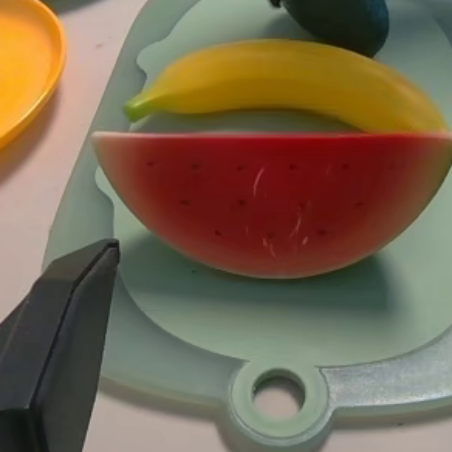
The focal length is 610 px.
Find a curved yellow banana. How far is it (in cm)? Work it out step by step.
Pixel: (296, 75)
Edge pixels: (158, 77), (421, 91)
Apparent size = sqrt((421 - 158)**2 + (91 - 77)**2) = 263 px
Actual size ~ 13.3 cm
Distance from the camera = focal length * actual size / apparent size = 610 * 13.3 / 263 = 30.8 cm
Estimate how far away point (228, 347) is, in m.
0.231
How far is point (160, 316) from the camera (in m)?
0.242
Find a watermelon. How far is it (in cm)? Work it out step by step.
Pixel: (251, 205)
Edge pixels: (127, 205), (424, 205)
Apparent size = 424 - 127 = 297 px
Actual size ~ 10.9 cm
Distance from the camera = focal length * actual size / apparent size = 610 * 10.9 / 297 = 22.4 cm
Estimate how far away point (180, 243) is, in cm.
23.7
